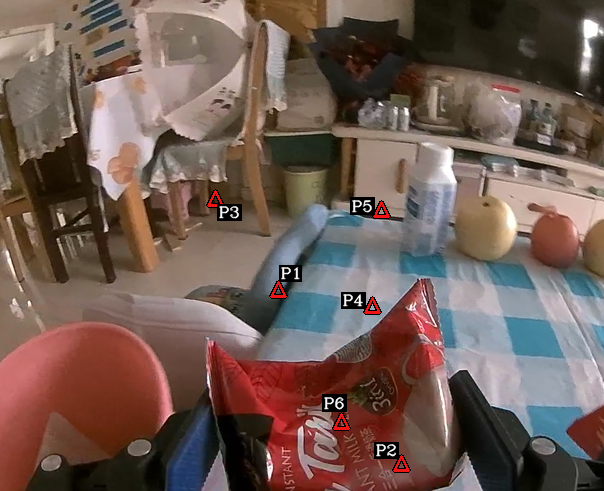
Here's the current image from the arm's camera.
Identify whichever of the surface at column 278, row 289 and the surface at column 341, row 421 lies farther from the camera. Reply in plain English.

The surface at column 278, row 289 is farther.

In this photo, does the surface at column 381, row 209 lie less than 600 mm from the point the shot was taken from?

No

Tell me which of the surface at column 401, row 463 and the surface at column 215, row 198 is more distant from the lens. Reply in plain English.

The surface at column 215, row 198, it's more distant.

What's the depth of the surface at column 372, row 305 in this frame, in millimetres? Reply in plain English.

Looks like 319 mm.

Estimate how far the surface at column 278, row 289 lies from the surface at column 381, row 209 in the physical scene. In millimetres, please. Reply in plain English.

Roughly 1134 mm in a straight line.

